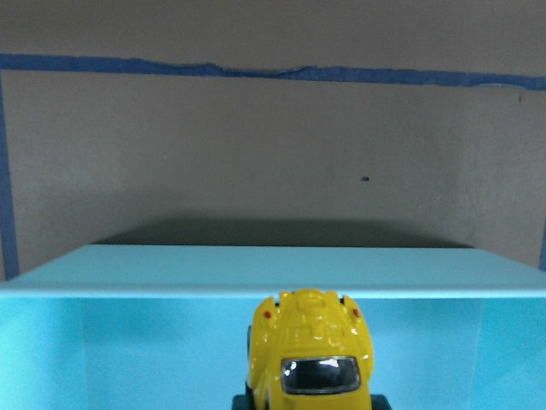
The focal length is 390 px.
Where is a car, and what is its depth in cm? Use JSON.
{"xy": [310, 341], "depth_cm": 12.9}
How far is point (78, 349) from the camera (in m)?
0.283
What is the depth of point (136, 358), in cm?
29.3
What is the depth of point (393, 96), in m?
0.276
